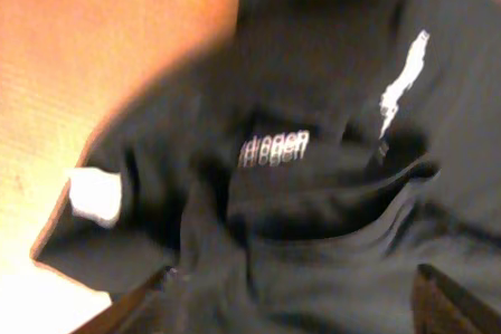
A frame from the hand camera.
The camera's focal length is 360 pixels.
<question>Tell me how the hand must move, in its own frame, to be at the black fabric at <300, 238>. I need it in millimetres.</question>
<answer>7 millimetres to the right / 84 millimetres down / 121 millimetres forward.</answer>
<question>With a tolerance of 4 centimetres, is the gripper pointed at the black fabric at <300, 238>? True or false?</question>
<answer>False.</answer>
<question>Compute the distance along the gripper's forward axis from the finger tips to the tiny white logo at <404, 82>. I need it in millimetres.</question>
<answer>Around 175 millimetres.</answer>
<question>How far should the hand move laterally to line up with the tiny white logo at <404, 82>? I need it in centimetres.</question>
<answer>7.8 centimetres to the right.</answer>
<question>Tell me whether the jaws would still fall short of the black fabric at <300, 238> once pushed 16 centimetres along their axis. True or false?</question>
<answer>False.</answer>
